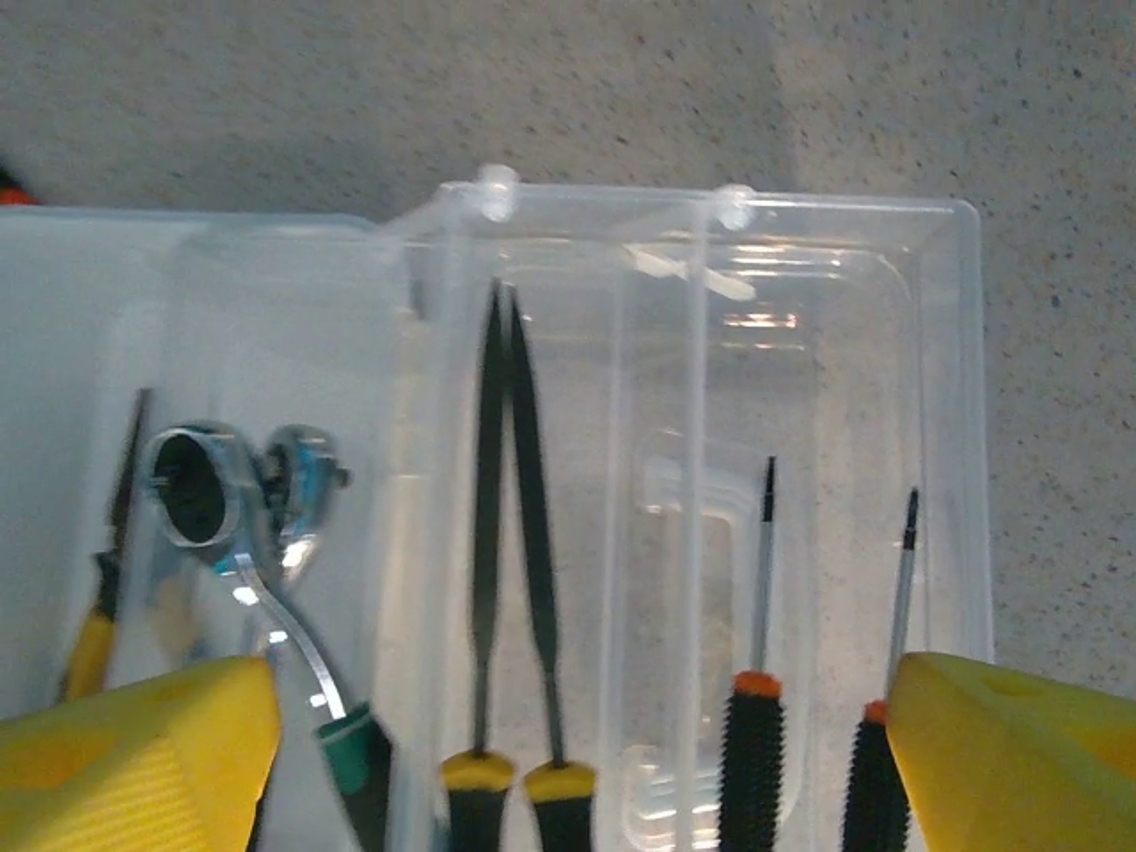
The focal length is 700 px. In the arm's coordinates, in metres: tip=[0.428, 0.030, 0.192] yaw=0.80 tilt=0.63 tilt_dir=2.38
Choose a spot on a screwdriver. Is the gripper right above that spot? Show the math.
Screwdriver: at (877, 812)
Where the gripper would land: (583, 601)
Offset right in the image ≈ 0.065 m
Offset up in the image ≈ -0.038 m
Image right, in the arm's axes = (cos(yaw), sin(yaw)) = (cos(0.80), sin(0.80)) = (0.697, 0.717)
Image up, in the arm's axes = (-sin(yaw), cos(yaw)) = (-0.717, 0.697)
Move = offset right × image right + offset up × image up = 0.065 × (0.697, 0.717) + (-0.038) × (-0.717, 0.697) = (0.073, 0.020) m
New position = tip + move = (0.428, 0.030) + (0.073, 0.020) = (0.501, 0.050) m
Length of the move = √(0.073² + 0.020²) = 0.076 m
Lined up (within 0.02 m)? 0.076 ≥ 0.02, so no
